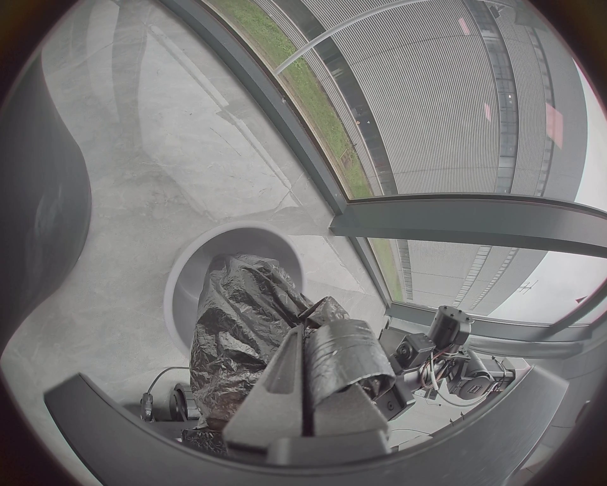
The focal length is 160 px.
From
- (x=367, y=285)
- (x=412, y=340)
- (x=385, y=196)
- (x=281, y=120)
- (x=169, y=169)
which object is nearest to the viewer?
(x=412, y=340)

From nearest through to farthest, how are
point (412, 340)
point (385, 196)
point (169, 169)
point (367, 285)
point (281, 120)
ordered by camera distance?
point (412, 340) → point (169, 169) → point (281, 120) → point (385, 196) → point (367, 285)

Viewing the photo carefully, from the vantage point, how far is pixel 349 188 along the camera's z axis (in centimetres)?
64.2

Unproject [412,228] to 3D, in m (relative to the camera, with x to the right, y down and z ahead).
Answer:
(0.336, -0.049, 0.448)

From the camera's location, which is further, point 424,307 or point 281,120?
point 424,307

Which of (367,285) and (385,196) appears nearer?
(385,196)

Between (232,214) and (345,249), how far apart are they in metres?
0.564

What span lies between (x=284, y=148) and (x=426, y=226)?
1.639 feet

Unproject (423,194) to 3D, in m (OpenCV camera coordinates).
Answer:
(0.413, -0.172, 0.475)

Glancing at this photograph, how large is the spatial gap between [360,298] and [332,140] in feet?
2.966

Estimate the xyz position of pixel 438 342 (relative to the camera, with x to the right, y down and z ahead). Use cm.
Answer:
(19.4, 14.1, 17.0)

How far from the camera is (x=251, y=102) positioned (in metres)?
0.365

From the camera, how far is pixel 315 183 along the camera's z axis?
58.7cm

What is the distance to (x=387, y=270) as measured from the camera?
1.094 meters

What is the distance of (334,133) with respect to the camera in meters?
0.474

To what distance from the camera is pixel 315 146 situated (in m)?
0.529

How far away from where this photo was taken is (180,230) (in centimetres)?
32.1

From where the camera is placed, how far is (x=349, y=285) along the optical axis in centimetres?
86.1

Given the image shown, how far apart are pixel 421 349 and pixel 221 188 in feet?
1.543

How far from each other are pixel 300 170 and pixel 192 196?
351 mm

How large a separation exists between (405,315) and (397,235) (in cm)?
131.9

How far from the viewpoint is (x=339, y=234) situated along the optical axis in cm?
67.8
